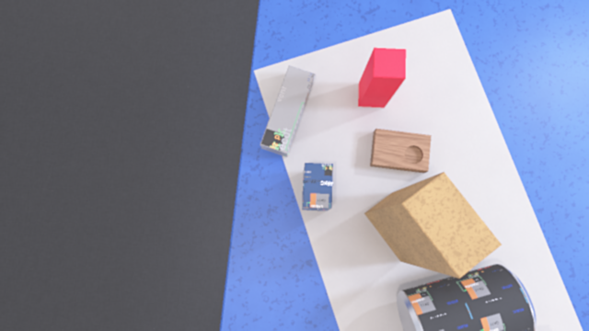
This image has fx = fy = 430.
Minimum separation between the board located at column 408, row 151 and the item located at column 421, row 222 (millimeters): 26mm
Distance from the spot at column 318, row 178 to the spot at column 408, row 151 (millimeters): 121mm
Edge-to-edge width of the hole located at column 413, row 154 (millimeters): 20mm
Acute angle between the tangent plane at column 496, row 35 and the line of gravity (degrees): 90°
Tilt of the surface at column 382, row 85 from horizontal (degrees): 90°
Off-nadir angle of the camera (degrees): 9°
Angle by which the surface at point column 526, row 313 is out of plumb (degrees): 83°
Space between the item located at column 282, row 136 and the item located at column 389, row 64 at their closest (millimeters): 51mm
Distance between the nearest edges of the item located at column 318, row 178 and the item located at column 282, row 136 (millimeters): 24mm
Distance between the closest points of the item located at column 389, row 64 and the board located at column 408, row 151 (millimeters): 28mm
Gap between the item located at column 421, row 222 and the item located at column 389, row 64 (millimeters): 97mm
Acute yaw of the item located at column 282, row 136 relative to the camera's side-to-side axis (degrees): 71°
